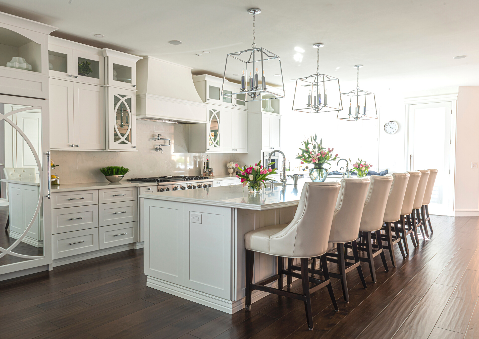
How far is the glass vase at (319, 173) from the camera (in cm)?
425.0
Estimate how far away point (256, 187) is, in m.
3.229
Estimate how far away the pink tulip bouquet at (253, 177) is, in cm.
318.2
